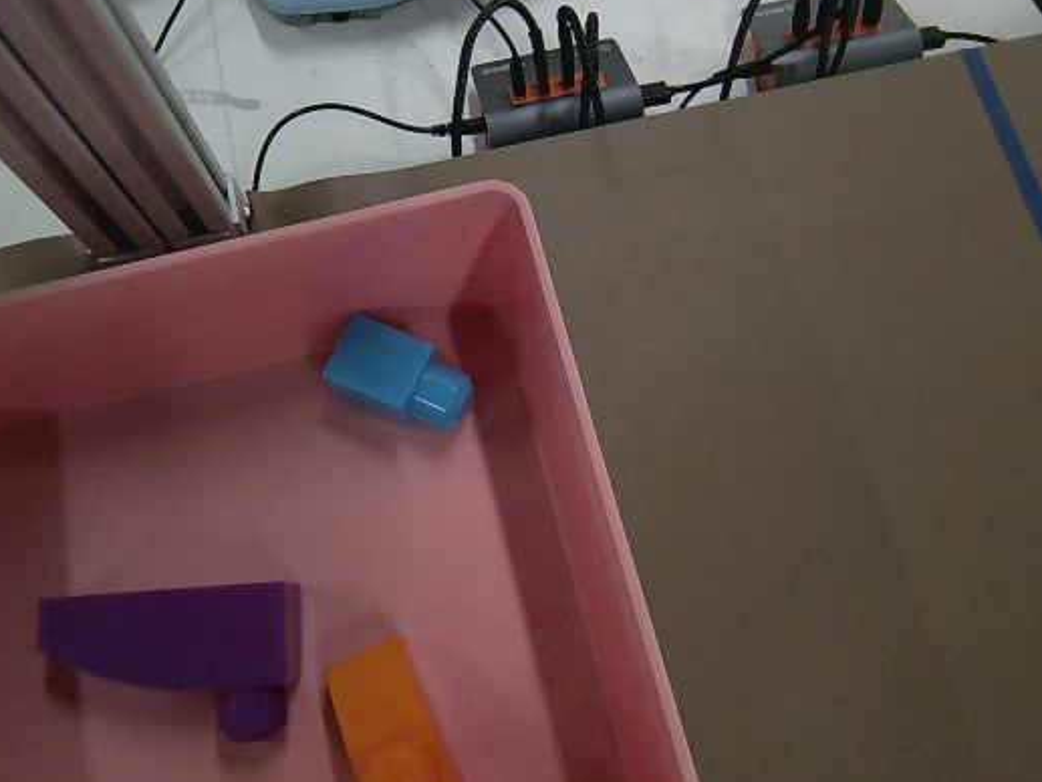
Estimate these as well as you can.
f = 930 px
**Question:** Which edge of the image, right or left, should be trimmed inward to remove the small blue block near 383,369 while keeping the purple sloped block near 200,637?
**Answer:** Right

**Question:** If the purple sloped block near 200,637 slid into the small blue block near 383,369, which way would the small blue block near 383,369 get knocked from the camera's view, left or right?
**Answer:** Right

